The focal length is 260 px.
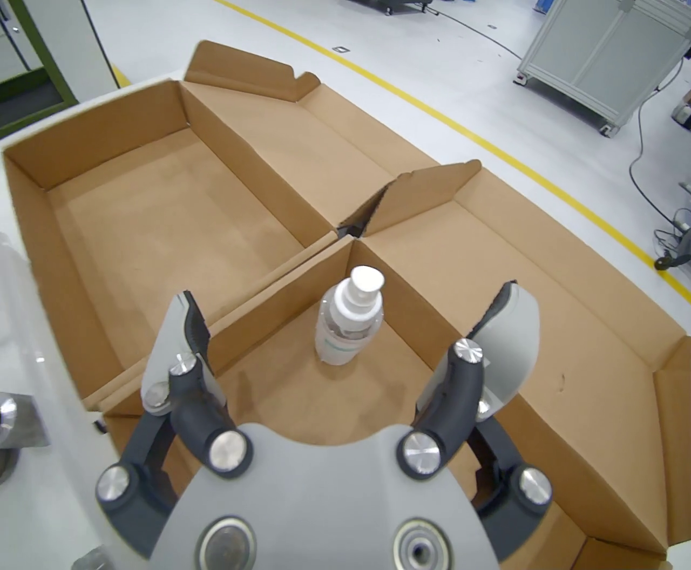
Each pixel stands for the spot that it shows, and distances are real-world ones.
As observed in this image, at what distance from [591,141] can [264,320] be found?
277.3 cm

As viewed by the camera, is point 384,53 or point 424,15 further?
point 424,15

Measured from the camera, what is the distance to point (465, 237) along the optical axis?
28.4cm

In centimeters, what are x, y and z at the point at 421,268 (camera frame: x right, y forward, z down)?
(7.5, 21.9, -0.5)

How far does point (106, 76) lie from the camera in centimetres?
141.1

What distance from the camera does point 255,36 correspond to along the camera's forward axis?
6.608 ft

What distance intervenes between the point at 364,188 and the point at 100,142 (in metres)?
0.336

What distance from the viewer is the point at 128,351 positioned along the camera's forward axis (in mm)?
223

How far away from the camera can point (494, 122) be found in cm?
168.3

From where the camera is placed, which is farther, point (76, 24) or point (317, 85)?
point (76, 24)

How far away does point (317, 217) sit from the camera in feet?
0.775

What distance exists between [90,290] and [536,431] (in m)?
0.403

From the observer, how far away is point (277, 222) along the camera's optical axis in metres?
0.302

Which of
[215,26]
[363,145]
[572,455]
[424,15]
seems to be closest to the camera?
[572,455]

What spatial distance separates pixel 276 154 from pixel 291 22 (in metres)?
2.949

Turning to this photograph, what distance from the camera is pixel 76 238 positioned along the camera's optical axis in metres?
0.275

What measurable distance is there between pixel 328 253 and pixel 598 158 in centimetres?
253.7

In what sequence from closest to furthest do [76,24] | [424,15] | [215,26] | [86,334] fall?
[86,334] < [76,24] < [215,26] < [424,15]

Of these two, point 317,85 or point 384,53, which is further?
point 384,53

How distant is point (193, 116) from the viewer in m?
0.345

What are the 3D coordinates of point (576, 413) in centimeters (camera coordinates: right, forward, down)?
(17.9, 17.2, 10.2)

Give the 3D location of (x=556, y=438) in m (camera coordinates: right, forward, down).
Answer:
(0.152, 0.160, 0.110)

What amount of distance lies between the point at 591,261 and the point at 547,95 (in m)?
2.824
